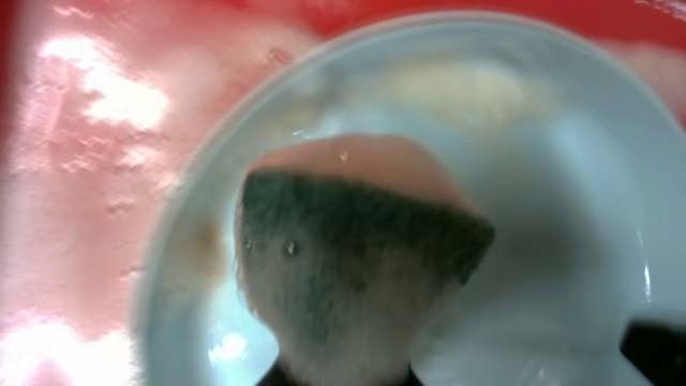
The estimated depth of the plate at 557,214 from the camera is 12.5 centimetres.
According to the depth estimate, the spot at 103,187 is 10.8 centimetres from the camera.
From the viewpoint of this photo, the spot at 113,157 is 10.7 centimetres away.
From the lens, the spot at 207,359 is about 11.2 centimetres away.
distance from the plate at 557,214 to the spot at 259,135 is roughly 10.8 centimetres
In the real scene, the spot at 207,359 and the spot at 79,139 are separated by 8.0 centimetres, point to point.
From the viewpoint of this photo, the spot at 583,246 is 12.8 centimetres away.
